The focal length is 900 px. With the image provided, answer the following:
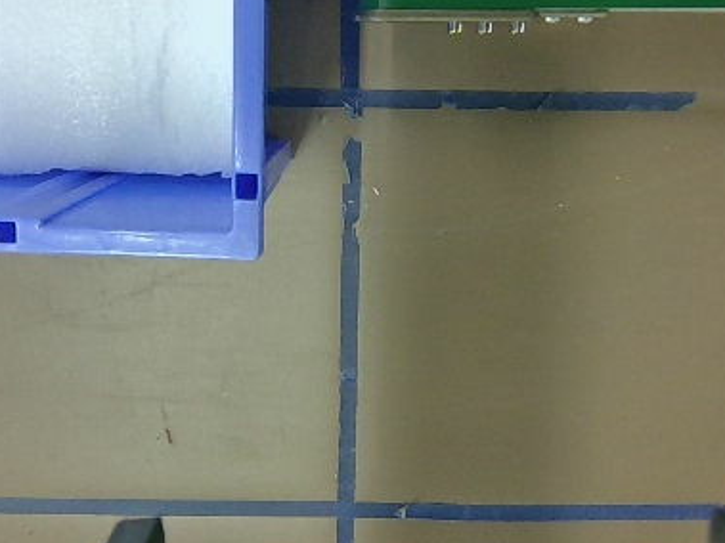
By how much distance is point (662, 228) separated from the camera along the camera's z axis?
1.625 feet

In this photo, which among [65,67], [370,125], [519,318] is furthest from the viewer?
[519,318]

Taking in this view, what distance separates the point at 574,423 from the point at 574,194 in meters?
0.14

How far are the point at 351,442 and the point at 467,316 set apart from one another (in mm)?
101

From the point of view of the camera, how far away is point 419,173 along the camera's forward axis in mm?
486

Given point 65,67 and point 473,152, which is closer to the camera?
point 65,67

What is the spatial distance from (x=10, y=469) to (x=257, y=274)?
188 mm

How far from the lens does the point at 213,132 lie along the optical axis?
1.473 feet

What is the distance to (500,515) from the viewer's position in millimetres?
541

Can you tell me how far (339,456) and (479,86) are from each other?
22.7 cm

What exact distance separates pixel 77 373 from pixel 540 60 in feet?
1.02

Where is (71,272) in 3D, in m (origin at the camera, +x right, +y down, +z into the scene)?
(-0.162, 0.000, 0.501)

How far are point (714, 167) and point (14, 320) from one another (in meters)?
0.40

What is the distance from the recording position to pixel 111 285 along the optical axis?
1.649ft

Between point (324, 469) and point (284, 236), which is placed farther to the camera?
point (324, 469)

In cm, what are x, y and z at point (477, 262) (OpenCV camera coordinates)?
(6.4, -0.5, 50.0)

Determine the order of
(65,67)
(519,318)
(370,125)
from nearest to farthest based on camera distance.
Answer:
(65,67) → (370,125) → (519,318)

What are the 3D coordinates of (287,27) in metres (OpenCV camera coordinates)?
(-0.039, -0.128, 0.463)

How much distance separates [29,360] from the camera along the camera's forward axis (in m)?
0.51

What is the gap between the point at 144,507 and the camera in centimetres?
53.8

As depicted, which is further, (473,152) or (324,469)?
(324,469)

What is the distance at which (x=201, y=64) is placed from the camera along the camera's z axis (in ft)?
1.45

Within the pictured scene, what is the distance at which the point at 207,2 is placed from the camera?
433mm
